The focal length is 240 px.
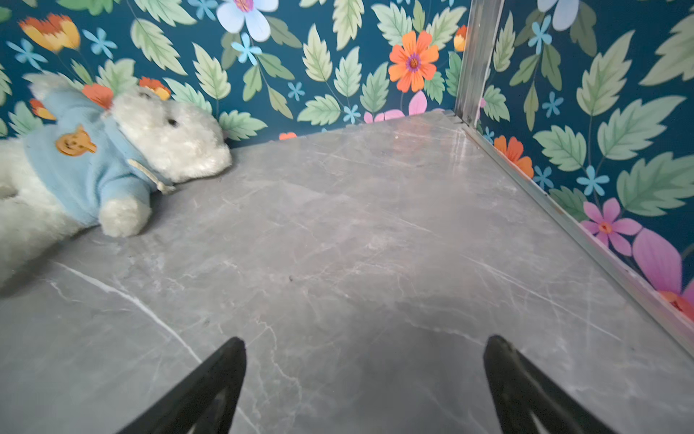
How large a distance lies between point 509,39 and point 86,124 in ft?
1.774

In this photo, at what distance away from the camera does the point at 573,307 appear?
19.0cm

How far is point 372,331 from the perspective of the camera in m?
0.189

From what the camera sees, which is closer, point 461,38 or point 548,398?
point 548,398

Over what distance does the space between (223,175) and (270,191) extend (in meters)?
0.097

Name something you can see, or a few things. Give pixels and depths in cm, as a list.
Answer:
- blue shirt (93, 166): 27.1 cm

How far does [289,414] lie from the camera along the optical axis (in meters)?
0.158

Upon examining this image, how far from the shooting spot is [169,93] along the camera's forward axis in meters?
0.371

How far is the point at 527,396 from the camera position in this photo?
7.1 cm

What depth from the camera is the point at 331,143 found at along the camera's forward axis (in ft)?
1.348

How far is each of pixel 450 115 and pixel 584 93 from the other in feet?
0.683

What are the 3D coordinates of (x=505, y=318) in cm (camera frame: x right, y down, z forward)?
(11.4, 7.7, 18.8)

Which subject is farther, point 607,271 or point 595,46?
point 595,46

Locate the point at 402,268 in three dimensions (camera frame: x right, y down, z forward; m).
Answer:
(0.041, 0.049, 0.225)

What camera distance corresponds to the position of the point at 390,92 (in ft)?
1.419

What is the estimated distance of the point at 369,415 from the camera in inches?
6.08

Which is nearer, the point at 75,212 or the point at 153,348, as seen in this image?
the point at 153,348

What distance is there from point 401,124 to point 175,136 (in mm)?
340
